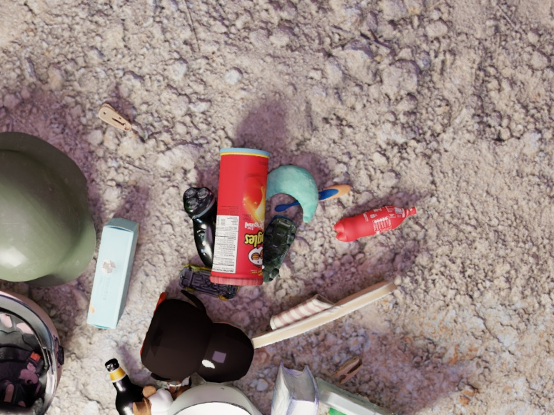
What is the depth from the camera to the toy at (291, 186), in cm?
109.1
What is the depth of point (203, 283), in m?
1.110
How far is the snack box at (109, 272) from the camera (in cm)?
108.9
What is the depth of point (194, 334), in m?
1.023
